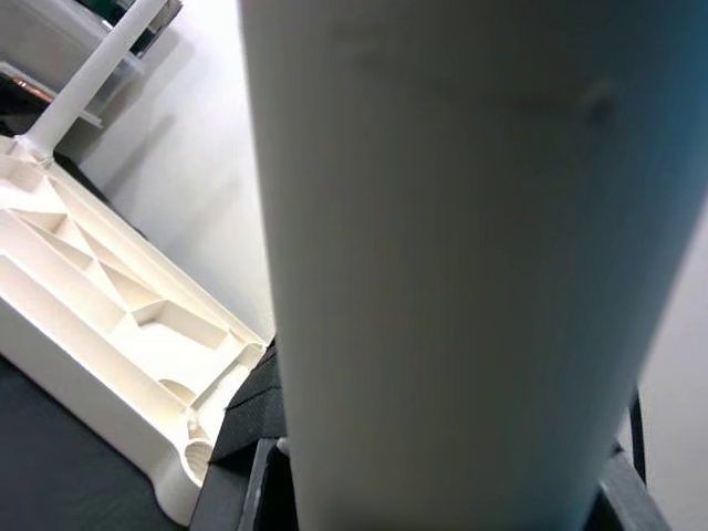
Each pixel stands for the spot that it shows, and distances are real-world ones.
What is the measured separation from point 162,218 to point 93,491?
611 millimetres

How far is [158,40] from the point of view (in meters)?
0.901

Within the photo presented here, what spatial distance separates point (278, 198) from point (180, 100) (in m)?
0.947

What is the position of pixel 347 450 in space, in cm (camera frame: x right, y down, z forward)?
(-0.1, 2.4, 5.8)

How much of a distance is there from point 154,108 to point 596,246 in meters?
0.988

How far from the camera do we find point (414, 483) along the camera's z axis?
0.058 metres

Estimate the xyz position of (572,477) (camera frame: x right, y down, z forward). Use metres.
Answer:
(0.031, 0.029, 0.063)

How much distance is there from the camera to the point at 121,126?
0.887 meters

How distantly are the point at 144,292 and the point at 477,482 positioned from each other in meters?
0.576

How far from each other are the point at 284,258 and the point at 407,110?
23 mm

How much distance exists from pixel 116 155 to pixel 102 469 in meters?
0.716

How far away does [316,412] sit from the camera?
0.059 m

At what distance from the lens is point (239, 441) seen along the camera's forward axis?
0.226 feet

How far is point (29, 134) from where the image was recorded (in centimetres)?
66.9

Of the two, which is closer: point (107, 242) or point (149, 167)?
point (107, 242)

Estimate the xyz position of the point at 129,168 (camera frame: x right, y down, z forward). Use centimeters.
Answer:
(-43.9, -19.7, 86.9)

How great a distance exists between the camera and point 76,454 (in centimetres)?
33.1

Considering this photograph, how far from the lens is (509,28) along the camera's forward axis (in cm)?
4.0

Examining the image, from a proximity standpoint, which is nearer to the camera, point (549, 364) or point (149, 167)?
point (549, 364)

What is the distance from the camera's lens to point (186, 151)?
2.816ft

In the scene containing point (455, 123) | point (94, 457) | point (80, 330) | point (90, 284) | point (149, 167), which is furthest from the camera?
point (149, 167)

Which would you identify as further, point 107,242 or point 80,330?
point 107,242

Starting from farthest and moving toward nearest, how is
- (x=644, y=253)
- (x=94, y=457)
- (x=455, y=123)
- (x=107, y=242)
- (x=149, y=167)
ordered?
1. (x=149, y=167)
2. (x=107, y=242)
3. (x=94, y=457)
4. (x=644, y=253)
5. (x=455, y=123)
